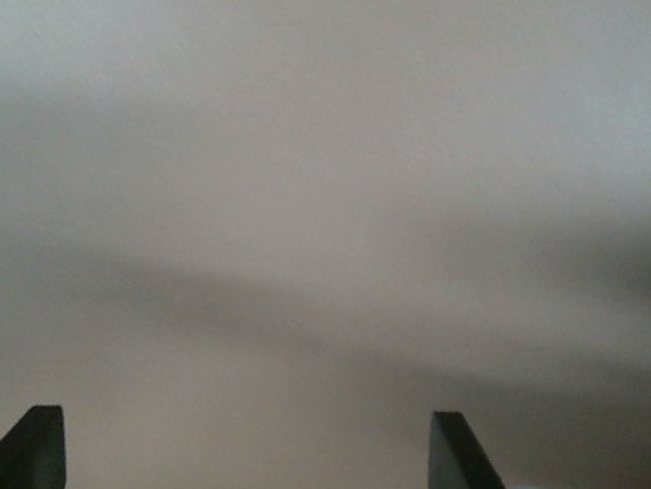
Prompt: At what distance from the camera does the spot at [456, 329] appear? Give it in m.
Response: 0.288 meters.

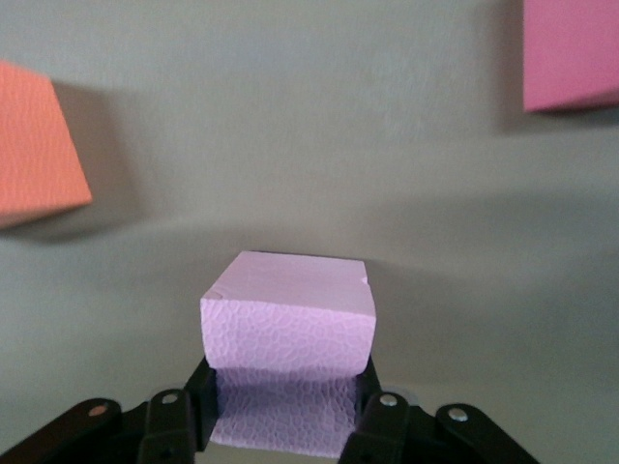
Prompt: At what distance from the camera does the spot at [1, 313] appear? Give it in m.
Response: 0.190 meters.

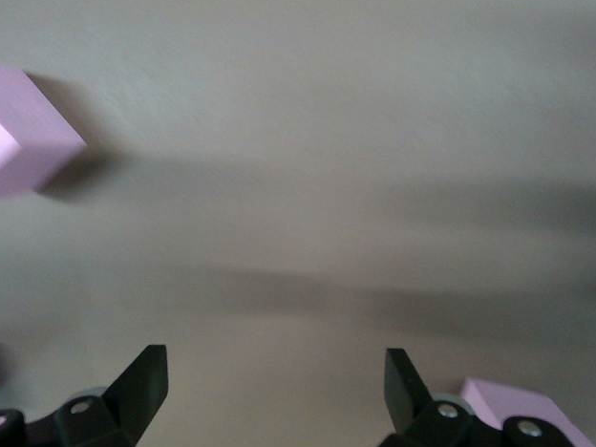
Prompt: At what distance from the camera does the spot at [47, 272] appear? Give it in m.
Response: 0.286 meters.

